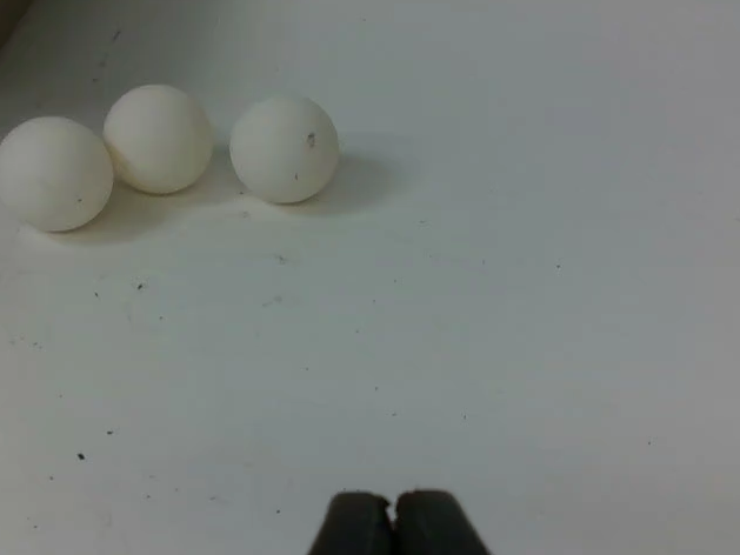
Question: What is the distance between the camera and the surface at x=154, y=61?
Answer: Around 48.8 centimetres.

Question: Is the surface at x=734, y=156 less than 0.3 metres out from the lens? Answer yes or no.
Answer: No.

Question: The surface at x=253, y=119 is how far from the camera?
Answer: Around 38.4 centimetres.

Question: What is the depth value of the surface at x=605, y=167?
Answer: Around 42.6 centimetres.

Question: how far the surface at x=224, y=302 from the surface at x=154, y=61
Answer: Around 17.4 centimetres.

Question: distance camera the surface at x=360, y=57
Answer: Around 49.4 centimetres.

